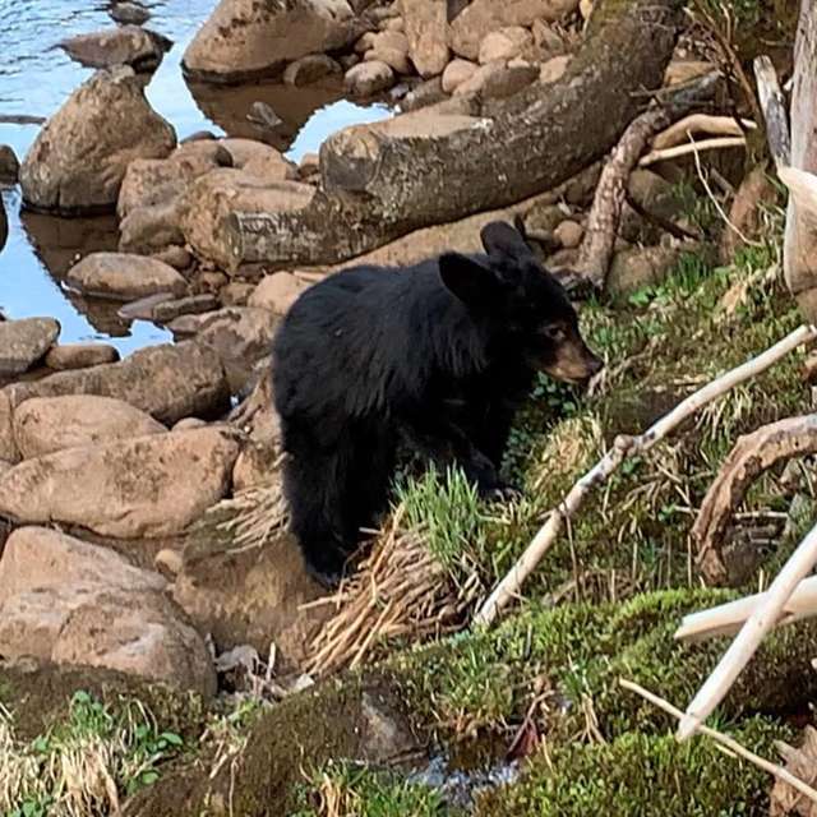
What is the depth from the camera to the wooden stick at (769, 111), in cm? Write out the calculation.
Edge pixels: (763, 55), (783, 167)
Physical span across the line of sight ≈ 28.3 cm
Span in pixels = √((783 - 763)² + (167 - 55)²) = 114 px
Focal length ≈ 1680 px
Distance = focal length · physical span / span in pixels = 1680 · 28.3 / 114 = 417.1 cm
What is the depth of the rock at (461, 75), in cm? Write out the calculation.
Edge pixels: (444, 91), (476, 64)
Physical span across the line of sight ≈ 34.6 cm
Span in pixels = √((476 - 444)² + (91 - 64)²) = 42 px
Distance = focal length · physical span / span in pixels = 1680 · 34.6 / 42 = 1384.0 cm
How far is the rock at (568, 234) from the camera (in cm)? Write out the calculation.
Edge pixels: (553, 234), (584, 234)
Physical span across the line of sight ≈ 14.9 cm
Span in pixels = 584 - 553 = 31 px
Distance = focal length · physical span / span in pixels = 1680 · 14.9 / 31 = 807.5 cm
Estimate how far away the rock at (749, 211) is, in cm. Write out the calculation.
Edge pixels: (771, 178), (719, 252)
Physical span across the line of sight ≈ 35.3 cm
Span in pixels = √((771 - 719)² + (252 - 178)²) = 90 px
Distance = focal length · physical span / span in pixels = 1680 · 35.3 / 90 = 658.9 cm
